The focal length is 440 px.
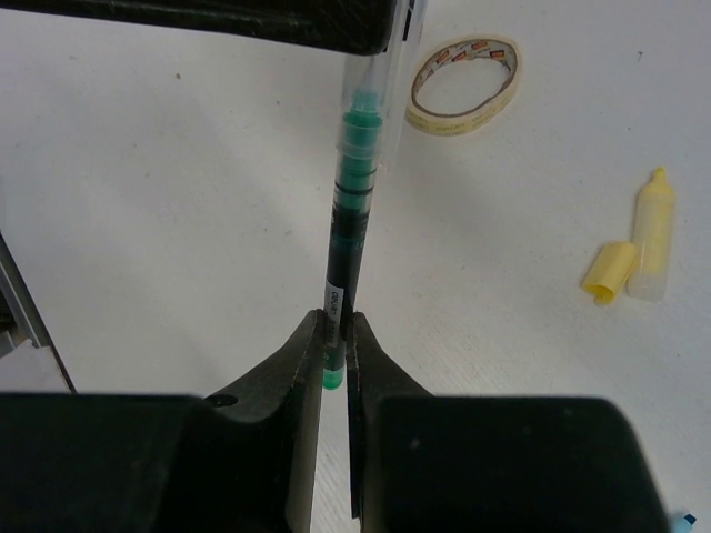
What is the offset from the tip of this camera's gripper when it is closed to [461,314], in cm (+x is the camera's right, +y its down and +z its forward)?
(8.3, 1.4, 16.7)

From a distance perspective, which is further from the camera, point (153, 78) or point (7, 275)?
point (153, 78)

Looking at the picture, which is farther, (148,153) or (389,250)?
(148,153)

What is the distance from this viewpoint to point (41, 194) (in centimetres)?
38.6

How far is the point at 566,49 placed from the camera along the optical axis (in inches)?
14.59

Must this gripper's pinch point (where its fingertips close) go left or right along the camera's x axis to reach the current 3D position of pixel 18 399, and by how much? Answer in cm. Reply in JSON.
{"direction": "left", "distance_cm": 2.0}

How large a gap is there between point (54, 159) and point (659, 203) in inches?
19.92

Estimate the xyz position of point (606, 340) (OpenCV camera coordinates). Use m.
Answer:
(0.174, 0.047, 0.301)

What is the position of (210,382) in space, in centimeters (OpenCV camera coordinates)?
(-10.8, 8.1, 32.2)

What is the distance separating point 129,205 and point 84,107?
0.405ft

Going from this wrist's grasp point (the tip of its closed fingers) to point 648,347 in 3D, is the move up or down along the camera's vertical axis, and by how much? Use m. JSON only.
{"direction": "down", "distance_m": 0.034}

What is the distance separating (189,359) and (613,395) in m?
0.30

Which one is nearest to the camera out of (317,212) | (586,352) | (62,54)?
(586,352)

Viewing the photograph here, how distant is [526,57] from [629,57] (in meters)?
0.08

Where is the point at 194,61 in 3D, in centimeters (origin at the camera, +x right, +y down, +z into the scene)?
(-15.3, -20.1, 41.1)

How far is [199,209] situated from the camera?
364mm

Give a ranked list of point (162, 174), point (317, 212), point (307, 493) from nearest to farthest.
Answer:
1. point (307, 493)
2. point (317, 212)
3. point (162, 174)

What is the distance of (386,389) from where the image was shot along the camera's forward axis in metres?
0.08

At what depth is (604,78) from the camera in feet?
1.18

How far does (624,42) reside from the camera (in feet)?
1.20

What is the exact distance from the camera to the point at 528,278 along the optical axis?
1.047ft

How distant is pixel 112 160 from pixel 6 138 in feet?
0.39

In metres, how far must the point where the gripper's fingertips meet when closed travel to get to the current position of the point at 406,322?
0.18

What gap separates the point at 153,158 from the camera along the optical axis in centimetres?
38.4

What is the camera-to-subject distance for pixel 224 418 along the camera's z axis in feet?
0.13

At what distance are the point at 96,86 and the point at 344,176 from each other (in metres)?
0.42

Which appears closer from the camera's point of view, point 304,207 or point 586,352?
point 586,352
